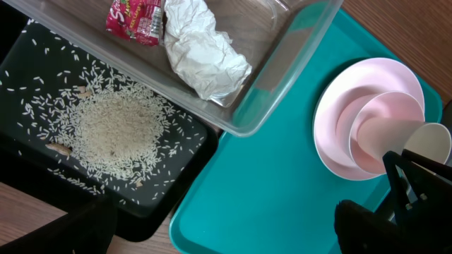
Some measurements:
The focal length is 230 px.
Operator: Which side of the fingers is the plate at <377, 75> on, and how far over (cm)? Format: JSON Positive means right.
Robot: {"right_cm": 21.8}
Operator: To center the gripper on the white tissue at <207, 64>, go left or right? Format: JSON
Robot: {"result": "left"}
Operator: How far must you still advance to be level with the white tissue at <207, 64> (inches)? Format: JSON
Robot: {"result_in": 7.4}
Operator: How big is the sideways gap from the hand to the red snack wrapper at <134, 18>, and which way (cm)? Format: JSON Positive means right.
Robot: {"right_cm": -10.4}
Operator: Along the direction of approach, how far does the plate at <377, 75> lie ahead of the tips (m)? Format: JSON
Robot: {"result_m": 0.259}
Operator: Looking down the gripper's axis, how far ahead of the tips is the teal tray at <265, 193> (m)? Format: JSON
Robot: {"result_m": 0.206}
